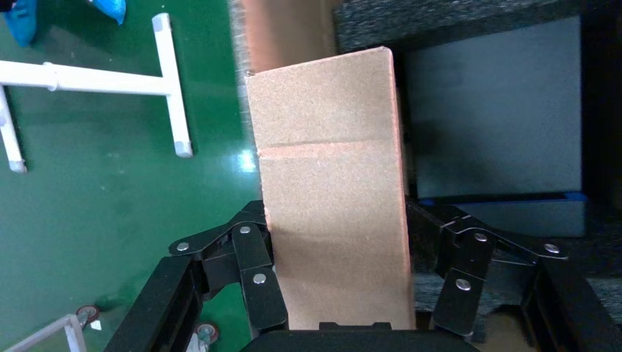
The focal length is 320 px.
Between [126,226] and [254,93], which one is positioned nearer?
[254,93]

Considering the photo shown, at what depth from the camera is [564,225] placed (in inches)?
12.46

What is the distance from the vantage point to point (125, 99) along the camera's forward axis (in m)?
1.229

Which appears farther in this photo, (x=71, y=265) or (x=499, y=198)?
(x=71, y=265)

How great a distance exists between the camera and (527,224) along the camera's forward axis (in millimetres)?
328

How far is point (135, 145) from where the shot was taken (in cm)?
127.7

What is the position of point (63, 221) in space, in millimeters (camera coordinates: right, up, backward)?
(-1229, -204, -1564)

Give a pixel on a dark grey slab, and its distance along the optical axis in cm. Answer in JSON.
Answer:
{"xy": [499, 110], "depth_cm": 32.9}

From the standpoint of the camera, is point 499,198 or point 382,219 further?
point 499,198

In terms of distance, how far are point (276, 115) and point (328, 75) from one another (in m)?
0.024

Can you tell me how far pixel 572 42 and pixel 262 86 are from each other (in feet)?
1.054

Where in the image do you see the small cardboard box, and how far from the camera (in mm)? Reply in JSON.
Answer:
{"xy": [330, 191], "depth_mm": 121}

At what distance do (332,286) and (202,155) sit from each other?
1158 millimetres

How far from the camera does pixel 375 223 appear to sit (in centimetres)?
11.9

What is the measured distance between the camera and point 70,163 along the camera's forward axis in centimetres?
142.9

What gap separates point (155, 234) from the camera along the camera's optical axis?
138.9cm

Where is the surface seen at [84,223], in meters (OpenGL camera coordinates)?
(-1.091, -0.208, -1.519)

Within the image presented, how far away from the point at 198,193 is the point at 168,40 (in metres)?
0.558

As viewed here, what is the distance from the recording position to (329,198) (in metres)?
0.122
